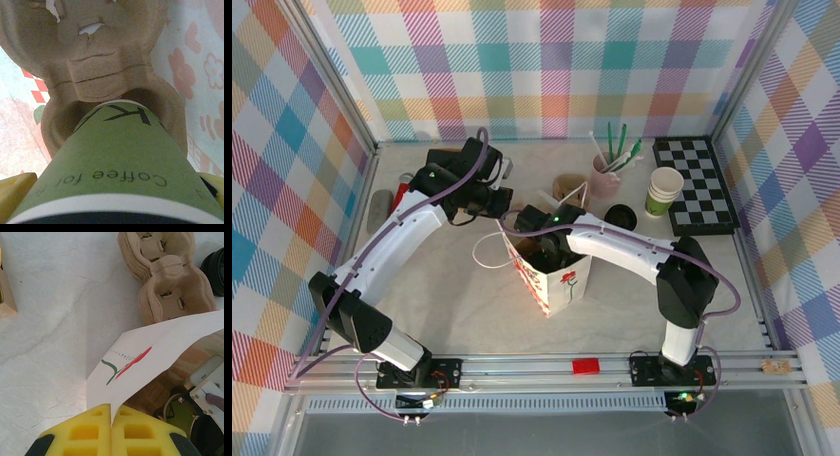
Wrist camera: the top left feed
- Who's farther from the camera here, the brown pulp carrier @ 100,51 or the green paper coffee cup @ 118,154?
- It would be the brown pulp carrier.
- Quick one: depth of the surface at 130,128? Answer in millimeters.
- About 83 mm.
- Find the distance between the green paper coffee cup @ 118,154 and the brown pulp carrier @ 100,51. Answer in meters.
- It's about 0.079 m.
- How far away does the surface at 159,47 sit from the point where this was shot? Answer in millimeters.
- It's roughly 154 mm from the lens.
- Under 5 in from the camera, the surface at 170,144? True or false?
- true
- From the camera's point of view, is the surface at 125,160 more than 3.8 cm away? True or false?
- true
